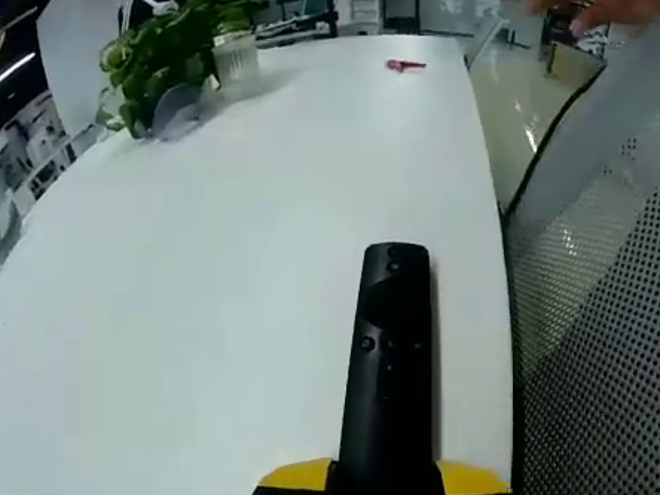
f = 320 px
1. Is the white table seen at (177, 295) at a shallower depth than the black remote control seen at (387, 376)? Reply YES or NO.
NO.
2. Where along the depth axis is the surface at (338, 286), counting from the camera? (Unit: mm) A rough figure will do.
180 millimeters.
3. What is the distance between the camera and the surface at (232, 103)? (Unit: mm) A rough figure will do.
535 millimeters.
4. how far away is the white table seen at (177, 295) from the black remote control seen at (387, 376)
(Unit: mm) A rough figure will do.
158 millimeters.
